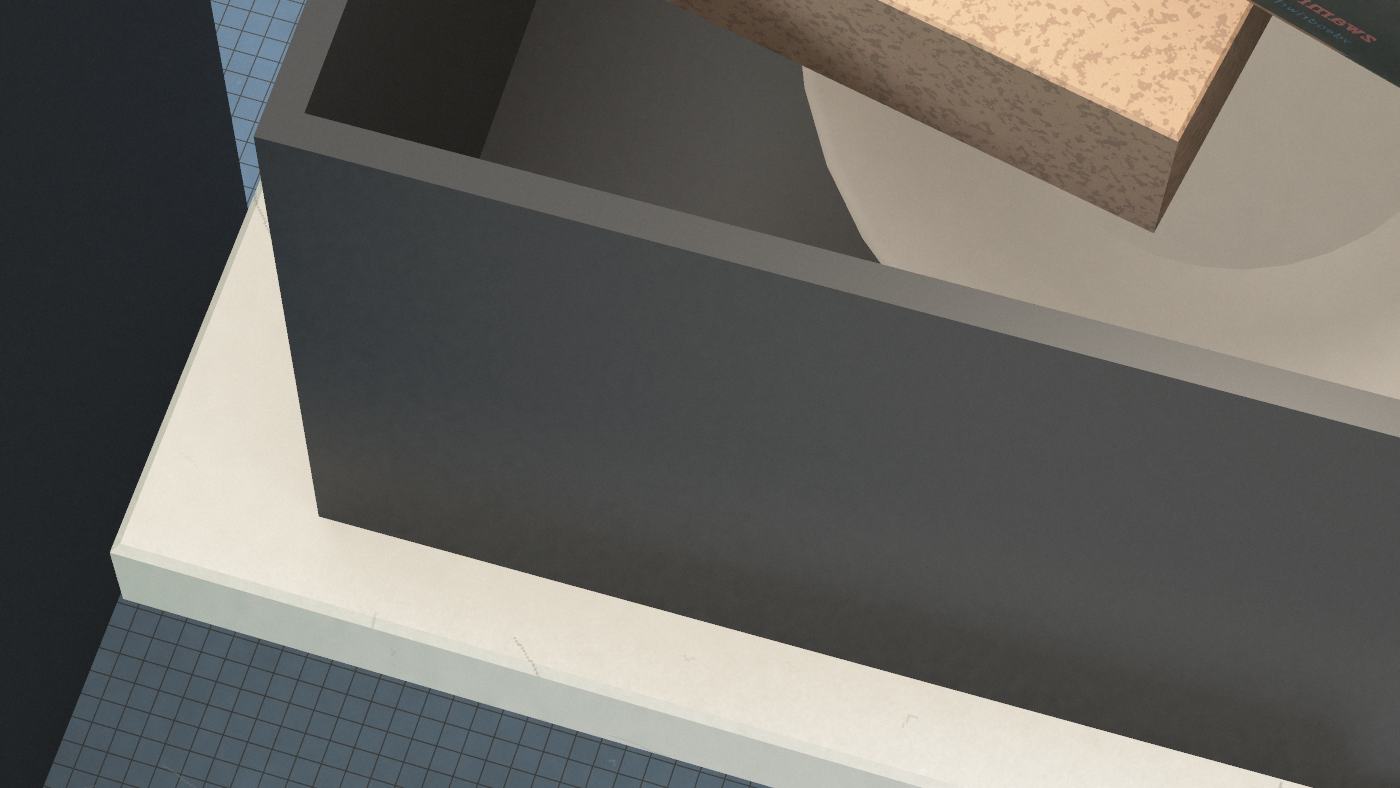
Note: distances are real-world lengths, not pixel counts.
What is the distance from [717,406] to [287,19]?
1.300 m

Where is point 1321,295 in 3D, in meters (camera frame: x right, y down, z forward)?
(0.134, -0.021, 0.873)

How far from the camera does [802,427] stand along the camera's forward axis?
0.785 metres

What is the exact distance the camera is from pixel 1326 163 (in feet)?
2.878

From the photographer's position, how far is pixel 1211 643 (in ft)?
2.690

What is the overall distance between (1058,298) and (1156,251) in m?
0.026

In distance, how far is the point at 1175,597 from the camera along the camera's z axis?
0.805 m

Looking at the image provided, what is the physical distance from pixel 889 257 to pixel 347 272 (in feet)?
0.423

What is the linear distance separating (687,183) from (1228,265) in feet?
0.432

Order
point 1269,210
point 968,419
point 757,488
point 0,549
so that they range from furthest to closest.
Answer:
point 0,549 > point 1269,210 > point 757,488 > point 968,419

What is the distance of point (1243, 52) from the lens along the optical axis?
0.799m

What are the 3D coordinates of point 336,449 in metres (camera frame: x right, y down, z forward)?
(-0.077, 0.012, 0.860)

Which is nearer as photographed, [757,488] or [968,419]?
[968,419]

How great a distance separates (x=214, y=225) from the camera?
189.7cm

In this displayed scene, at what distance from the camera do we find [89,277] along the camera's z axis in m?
1.712

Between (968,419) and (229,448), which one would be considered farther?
(229,448)

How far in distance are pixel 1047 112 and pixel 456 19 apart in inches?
5.85

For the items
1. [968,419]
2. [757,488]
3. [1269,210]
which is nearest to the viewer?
[968,419]

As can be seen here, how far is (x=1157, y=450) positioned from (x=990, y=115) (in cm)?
8.2

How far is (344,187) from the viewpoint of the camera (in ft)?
2.463

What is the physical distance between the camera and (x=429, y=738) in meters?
1.885

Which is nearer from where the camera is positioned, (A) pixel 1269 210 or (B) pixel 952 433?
(B) pixel 952 433

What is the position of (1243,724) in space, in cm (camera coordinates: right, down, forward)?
(11.5, 7.0, 85.1)
